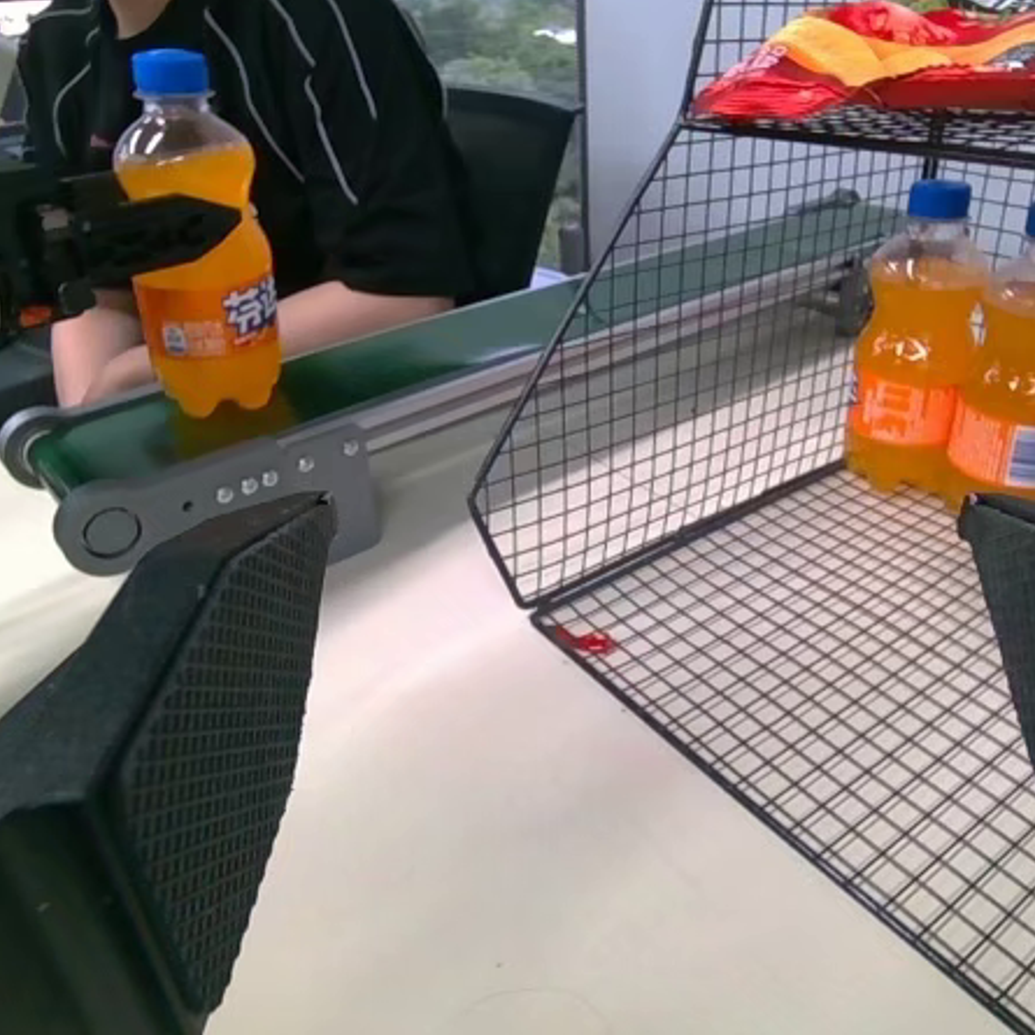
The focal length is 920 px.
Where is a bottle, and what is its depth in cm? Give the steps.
Location: (929, 273)
Edge pixels: (879, 490), (950, 181)
Size in the image = sqrt((950 - 879)^2 + (490 - 181)^2) = 317 px
Physical size ≈ 15.3 cm
Depth = focal length * physical size / size in the image = 920 * 15.3 / 317 = 44.4 cm
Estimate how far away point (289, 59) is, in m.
0.775
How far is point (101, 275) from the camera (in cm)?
36.1
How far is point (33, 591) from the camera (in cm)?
43.9
